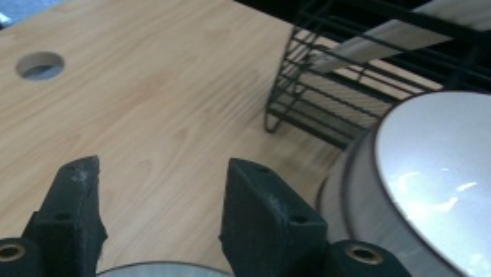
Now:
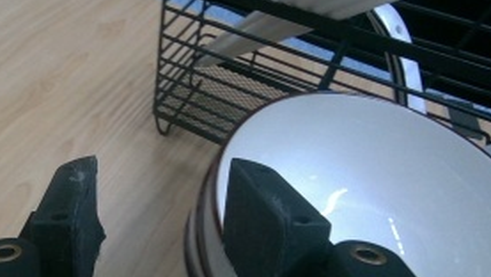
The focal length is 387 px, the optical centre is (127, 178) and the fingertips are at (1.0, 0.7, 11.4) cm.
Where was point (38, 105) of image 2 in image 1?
[154, 97]
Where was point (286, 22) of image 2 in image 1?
[423, 31]
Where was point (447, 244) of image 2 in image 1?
out of view
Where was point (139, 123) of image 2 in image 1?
[246, 120]
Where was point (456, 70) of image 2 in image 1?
out of view
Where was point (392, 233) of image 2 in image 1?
out of view
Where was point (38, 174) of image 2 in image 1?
[156, 155]
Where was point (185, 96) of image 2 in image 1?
[291, 101]
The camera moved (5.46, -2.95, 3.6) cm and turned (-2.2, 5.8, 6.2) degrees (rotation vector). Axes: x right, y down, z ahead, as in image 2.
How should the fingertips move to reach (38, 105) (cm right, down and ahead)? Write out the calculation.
In image 1: (154, 97)
Lens distortion: small
Corrected for the turn = (154, 97) rotated by (2.2, -5.8, -6.2) degrees = (105, 81)
Disparity in x = 105 − 38 = 67 px
Pixels from centre = 105 − 127 = -22 px
Depth = (focal length × move right − pixels from centre × move ahead) ÷ disparity = (387 × 5.46 − (-22) × 3.6) ÷ 67 = (2113.02 − (-79.2)) ÷ 67 = 2192.22 ÷ 67 = 32.7 cm
Right of the camera = (x − centre x) × depth ÷ focal length = (38 − 127) × 32.7 ÷ 387 = -7.5 cm
Down from the camera = (y − centre y) × depth ÷ focal length = (105 − 178) × 32.7 ÷ 387 = -6.2 cm
Offset = (right, down, depth) − fingertips = (-7.5, -6.2, 32.7) − (1.0, 0.7, 11.4) = (-8.5, -6.9, 21.3) cm
Is that point where the fingertips would close? no
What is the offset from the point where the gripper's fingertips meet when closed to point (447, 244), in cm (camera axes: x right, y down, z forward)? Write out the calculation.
In image 1: out of view, so can't triangulate
Depth by eye ≈ 15.4 cm
Right of the camera ≈ 12.9 cm
Down from the camera ≈ 2.6 cm
Offset = (right, down, depth) − fingertips = (12.9, 2.6, 15.4) − (1.0, 0.7, 11.4) = (11.9, 1.9, 4.0) cm
Is that point where the fingertips would close? no
